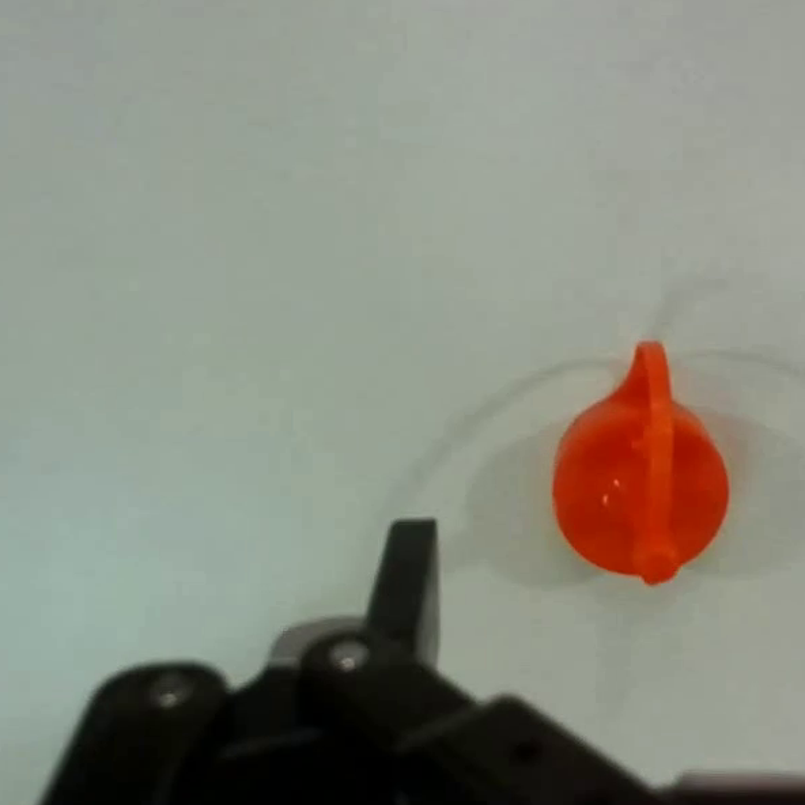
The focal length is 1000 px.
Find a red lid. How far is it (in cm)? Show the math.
Position in the image: (637, 483)
Endpoints: (578, 555), (697, 417)
Apparent size = sqrt((697 - 578)^2 + (555 - 417)^2) = 182 px
Physical size ≈ 4.2 cm
Depth = focal length * physical size / apparent size = 1000 * 4.2 / 182 = 23.1 cm
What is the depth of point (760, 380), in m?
0.239
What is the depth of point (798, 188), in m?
0.224
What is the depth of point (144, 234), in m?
0.230
